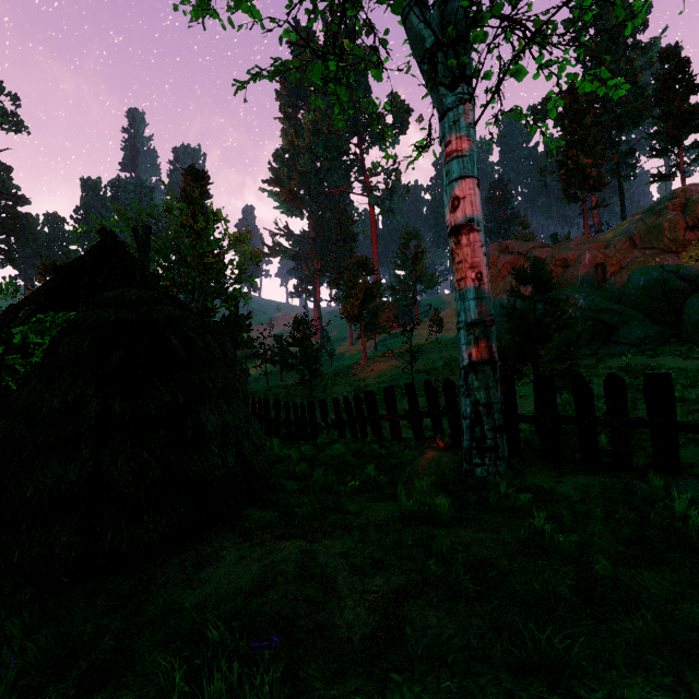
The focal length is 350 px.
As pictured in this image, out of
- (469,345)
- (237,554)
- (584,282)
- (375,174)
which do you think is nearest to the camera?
(237,554)

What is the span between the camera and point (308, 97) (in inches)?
2968

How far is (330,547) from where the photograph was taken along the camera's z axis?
3197mm

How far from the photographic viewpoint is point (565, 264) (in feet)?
106

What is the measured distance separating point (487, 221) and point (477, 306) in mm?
72340

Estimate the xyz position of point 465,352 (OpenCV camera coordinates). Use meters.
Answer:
(1.74, 0.04, 5.24)

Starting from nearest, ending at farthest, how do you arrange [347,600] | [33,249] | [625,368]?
[347,600] < [625,368] < [33,249]

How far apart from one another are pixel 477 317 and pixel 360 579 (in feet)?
12.3

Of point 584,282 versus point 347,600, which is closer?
point 347,600

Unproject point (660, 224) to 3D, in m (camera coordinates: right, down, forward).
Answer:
(24.81, -9.99, 27.91)

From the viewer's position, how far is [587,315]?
21.0 m

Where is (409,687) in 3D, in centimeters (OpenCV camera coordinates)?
(31, 176, 182)

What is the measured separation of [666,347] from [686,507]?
70.5ft

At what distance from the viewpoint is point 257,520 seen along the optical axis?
3.67m

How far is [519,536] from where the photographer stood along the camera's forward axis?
314 cm

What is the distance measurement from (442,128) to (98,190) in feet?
299

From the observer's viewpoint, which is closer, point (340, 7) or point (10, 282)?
point (340, 7)

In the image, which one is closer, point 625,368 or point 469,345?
point 469,345

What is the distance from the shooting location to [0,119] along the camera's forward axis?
49781 millimetres

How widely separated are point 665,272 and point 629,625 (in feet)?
87.1

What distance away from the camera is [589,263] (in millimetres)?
30203

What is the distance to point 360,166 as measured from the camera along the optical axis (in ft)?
224

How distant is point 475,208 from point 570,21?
7003 cm
